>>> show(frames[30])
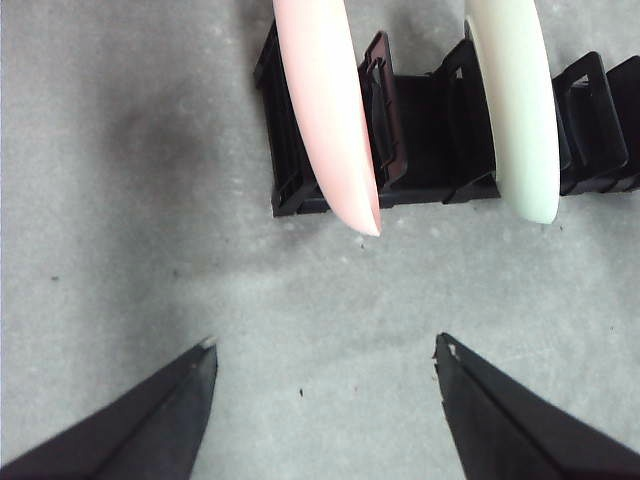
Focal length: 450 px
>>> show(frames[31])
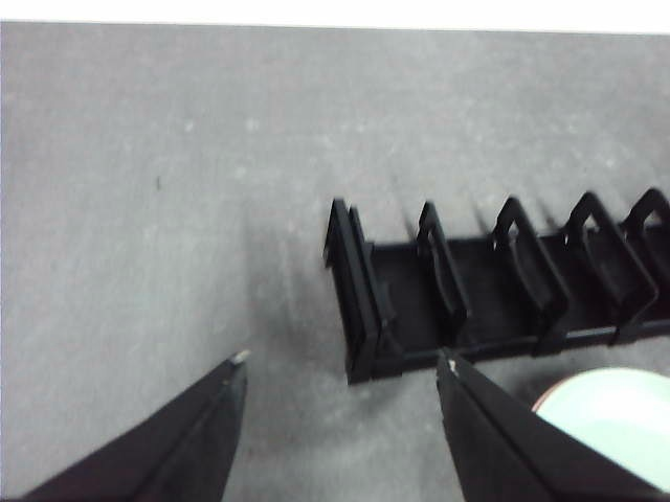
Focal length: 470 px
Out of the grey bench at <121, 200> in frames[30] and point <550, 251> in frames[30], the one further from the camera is point <550, 251> in frames[30].
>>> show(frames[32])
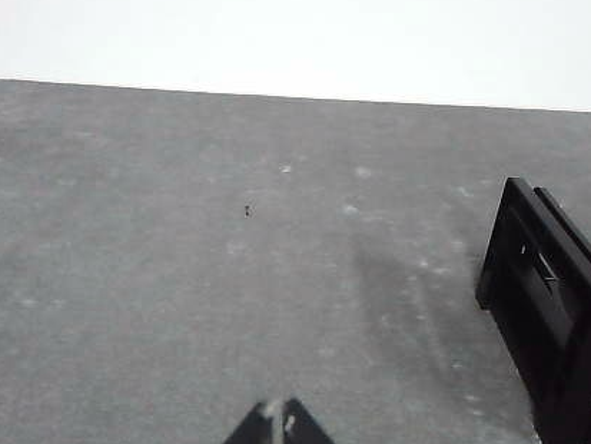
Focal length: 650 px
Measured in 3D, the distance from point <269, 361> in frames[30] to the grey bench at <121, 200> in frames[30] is 15 centimeters.
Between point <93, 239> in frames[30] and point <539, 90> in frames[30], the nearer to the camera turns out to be point <539, 90> in frames[30].
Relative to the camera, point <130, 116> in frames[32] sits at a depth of 64 centimeters.
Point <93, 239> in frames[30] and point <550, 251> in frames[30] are 39 centimeters apart.
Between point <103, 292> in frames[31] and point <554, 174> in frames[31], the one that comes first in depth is point <103, 292> in frames[31].
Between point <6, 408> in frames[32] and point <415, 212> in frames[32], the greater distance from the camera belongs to point <415, 212> in frames[32].
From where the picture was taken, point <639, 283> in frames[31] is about 37 centimeters away.
